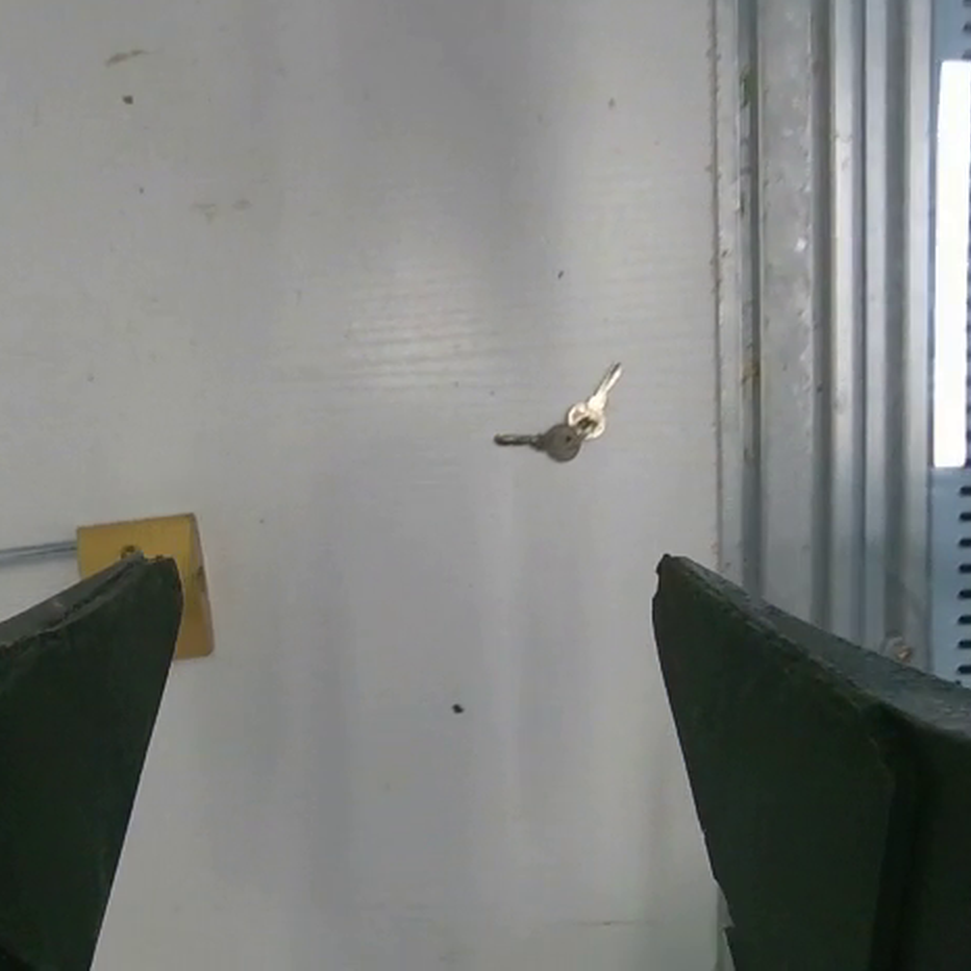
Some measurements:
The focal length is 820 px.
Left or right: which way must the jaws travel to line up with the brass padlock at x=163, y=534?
The answer is left.
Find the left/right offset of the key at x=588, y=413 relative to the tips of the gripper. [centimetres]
Roughly 7.0 centimetres to the right for the key at x=588, y=413.
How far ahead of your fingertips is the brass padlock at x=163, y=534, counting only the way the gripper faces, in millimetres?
I'd say 105 millimetres.
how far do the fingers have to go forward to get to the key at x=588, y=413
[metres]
0.151 metres more.
